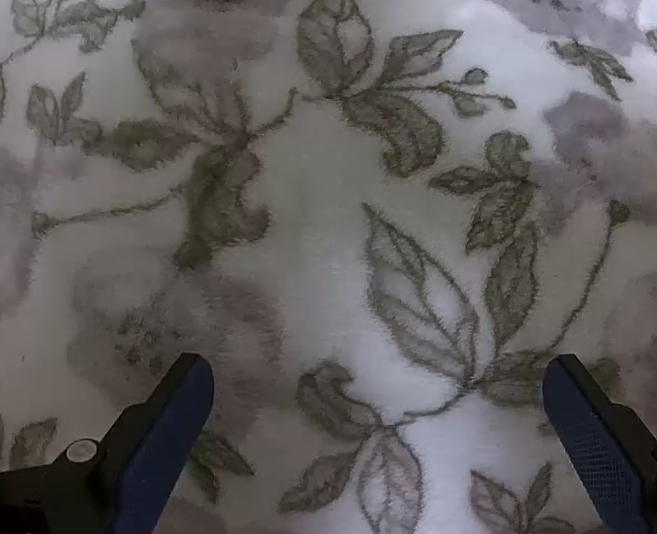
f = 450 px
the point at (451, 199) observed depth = 13 centimeters
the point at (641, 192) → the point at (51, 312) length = 21 centimeters
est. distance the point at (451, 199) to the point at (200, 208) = 8 centimeters
